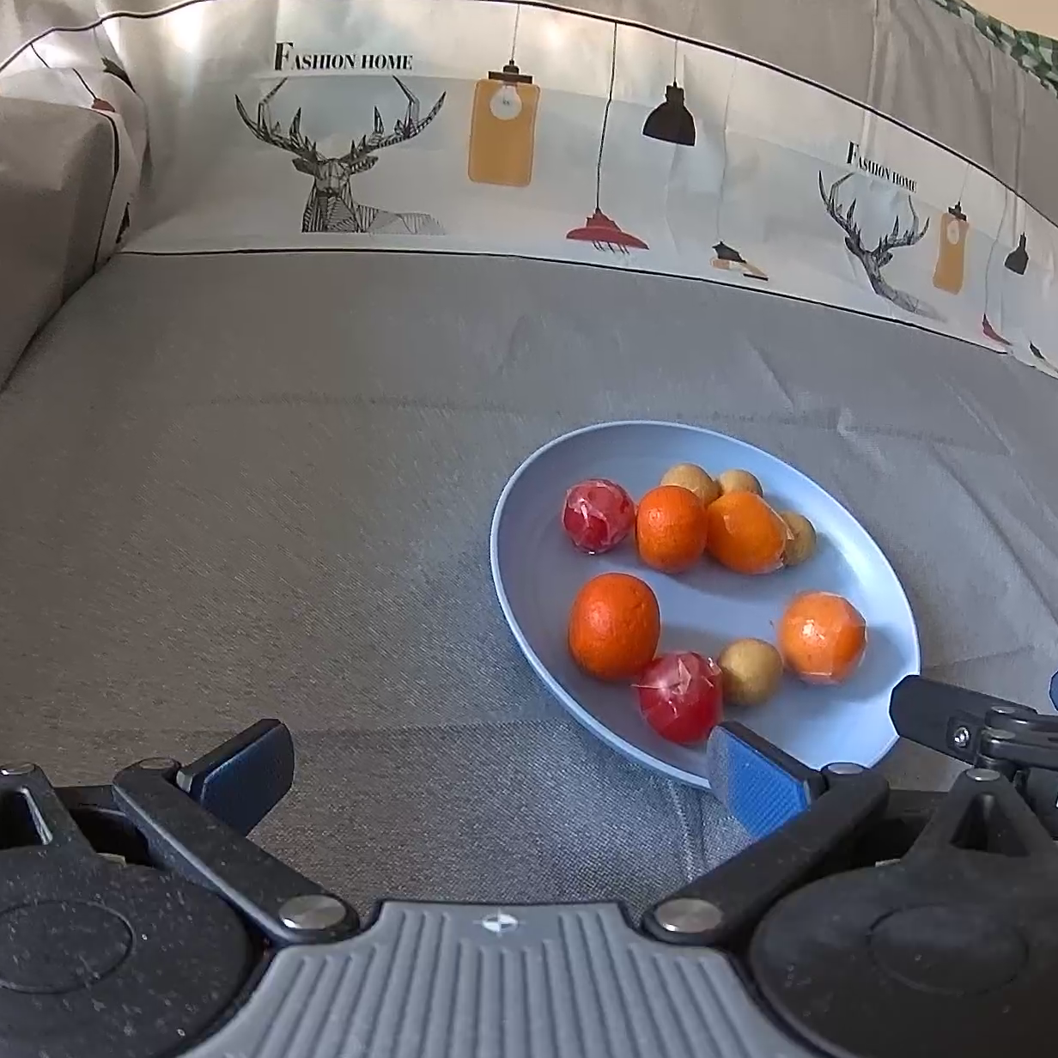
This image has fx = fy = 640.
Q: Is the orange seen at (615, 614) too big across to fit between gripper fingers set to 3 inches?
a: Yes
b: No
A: b
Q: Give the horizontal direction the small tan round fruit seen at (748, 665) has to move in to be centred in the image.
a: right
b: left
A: b
